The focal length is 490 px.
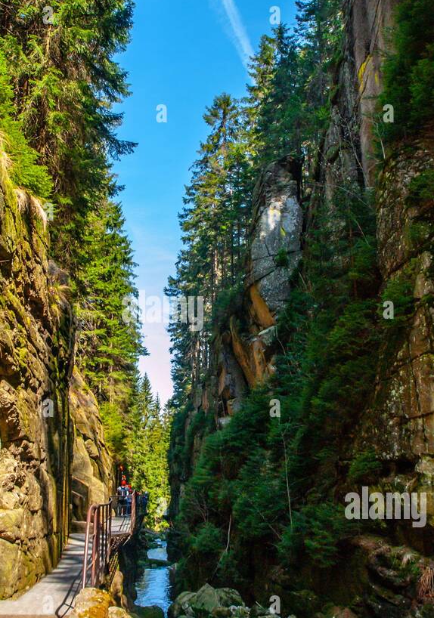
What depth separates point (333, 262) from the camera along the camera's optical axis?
14.9 meters

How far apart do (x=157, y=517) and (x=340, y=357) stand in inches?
1671

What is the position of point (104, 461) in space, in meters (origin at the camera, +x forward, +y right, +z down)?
(22.87, -5.50, 7.47)

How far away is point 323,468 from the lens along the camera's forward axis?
1298 centimetres

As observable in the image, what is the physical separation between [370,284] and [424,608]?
282 inches

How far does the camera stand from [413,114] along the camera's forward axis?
1134cm

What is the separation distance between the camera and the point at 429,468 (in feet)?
30.0

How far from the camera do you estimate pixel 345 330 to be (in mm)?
12002

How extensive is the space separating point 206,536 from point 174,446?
930 inches

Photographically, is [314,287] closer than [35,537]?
No

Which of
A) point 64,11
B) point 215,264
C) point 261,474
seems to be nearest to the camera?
point 64,11

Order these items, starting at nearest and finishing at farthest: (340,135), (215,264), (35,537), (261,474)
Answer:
(35,537), (261,474), (340,135), (215,264)

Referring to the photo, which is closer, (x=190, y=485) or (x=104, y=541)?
(x=104, y=541)

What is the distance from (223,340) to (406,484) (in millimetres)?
18634

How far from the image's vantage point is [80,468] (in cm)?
1822

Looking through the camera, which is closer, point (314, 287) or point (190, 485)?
point (314, 287)

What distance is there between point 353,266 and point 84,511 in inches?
518

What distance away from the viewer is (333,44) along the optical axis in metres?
26.8

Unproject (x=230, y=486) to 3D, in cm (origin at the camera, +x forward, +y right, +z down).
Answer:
(1838, 47, 685)

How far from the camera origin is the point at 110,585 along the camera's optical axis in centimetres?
976

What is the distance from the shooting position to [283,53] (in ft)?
107

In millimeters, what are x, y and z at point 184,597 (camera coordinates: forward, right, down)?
(15945, -1104, 9874)

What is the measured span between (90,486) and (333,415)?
10.6 metres
